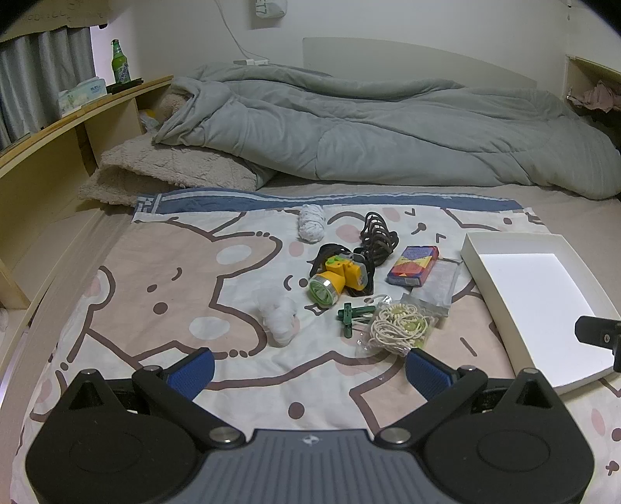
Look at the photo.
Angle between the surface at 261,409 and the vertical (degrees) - 90°
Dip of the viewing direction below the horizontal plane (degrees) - 39°
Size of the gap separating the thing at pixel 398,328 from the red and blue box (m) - 0.061m
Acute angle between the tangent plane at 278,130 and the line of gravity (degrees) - 53°
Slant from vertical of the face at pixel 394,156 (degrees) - 46°
